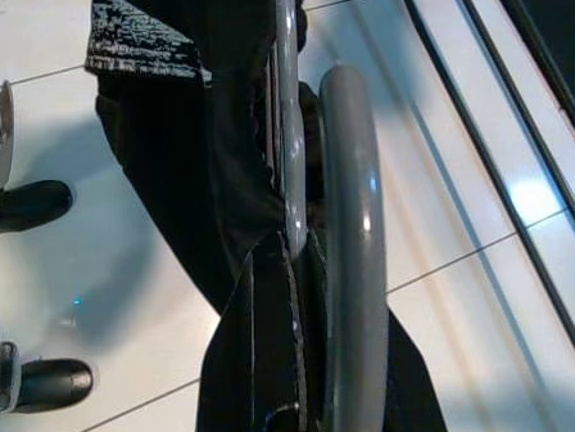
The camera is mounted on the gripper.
The z-distance from the camera to the spot at [313, 355] is 8 cm.
The vector from the spot at [428, 117] to the spot at [45, 219] has a length of 67 cm.
Of the spot at [229, 378] and the spot at [465, 184], the one nearer the lens is the spot at [229, 378].
When the spot at [307, 251] and the spot at [45, 219] are compared by camera distance, the farther is the spot at [45, 219].
The Euclidean distance from the spot at [229, 378] to the spot at [144, 378] measures 73 cm.
The camera is separated from the spot at [144, 378] by 74 cm.
